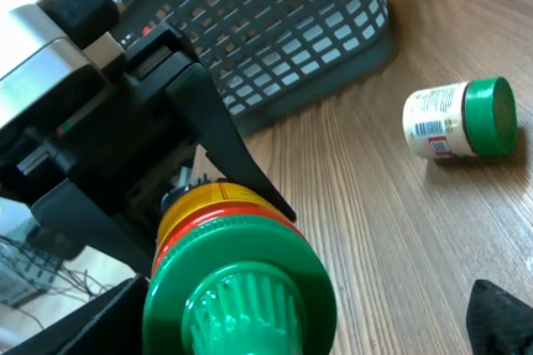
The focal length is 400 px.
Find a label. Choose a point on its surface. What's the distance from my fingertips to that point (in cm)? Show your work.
Where the fingertips would meet: at (307, 300), depth: about 9.5 cm
Label: at (434, 104), depth: about 35.1 cm
Ahead = object depth - fingertip depth = 35.1 - 9.5 = 25.6 cm
Right of the fingertips: about 11.0 cm
Down from the fingertips: about -7.7 cm
Total distance = sqrt(ahead^2 + right^2 + down^2) = sqrt(25.6^2 + 11.0^2 + (-7.7)^2) = 28.9 cm
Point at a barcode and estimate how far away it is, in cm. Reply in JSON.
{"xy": [427, 129], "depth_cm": 35.5}
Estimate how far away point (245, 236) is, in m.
0.080
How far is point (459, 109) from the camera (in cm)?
33.3
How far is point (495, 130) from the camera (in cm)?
31.8
